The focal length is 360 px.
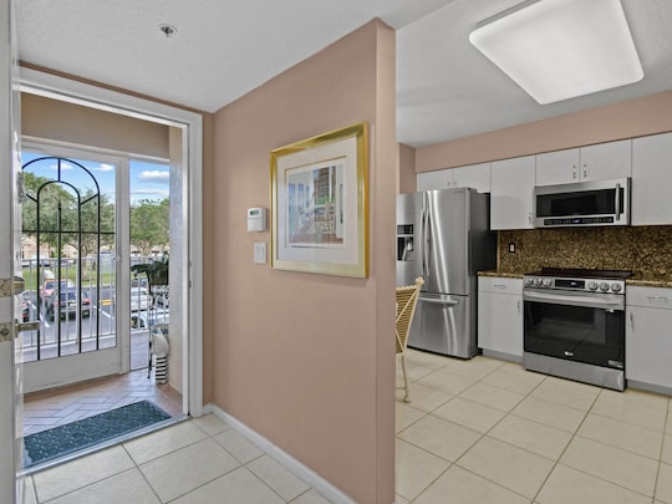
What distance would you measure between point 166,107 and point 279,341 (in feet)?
5.94

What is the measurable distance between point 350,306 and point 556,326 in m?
2.62

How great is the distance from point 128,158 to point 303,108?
239 centimetres

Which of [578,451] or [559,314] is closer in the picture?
[578,451]

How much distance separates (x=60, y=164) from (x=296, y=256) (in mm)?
2628

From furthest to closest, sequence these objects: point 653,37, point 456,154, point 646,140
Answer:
point 456,154 → point 646,140 → point 653,37

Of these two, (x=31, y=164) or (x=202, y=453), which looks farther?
(x=31, y=164)

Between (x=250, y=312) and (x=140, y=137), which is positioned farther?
(x=140, y=137)

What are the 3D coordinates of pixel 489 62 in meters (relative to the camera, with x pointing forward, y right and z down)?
(2.39, 1.04, -1.28)

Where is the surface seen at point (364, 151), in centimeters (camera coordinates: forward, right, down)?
(164, 13, -46)

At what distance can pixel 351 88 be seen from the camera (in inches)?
68.0

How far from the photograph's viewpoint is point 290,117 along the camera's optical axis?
82.9 inches

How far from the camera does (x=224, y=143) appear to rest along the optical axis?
106 inches

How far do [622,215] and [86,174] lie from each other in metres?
4.89

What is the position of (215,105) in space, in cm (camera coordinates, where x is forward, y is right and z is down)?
(265, -88, -108)

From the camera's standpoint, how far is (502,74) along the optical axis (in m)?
2.56

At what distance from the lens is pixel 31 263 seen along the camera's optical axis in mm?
3119

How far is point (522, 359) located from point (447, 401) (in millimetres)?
1301

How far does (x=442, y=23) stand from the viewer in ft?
6.45

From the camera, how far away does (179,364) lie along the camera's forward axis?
3.18 meters

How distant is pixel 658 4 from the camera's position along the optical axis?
1.78 meters

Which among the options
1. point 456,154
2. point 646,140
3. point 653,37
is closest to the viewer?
point 653,37

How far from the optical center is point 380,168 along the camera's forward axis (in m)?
1.64
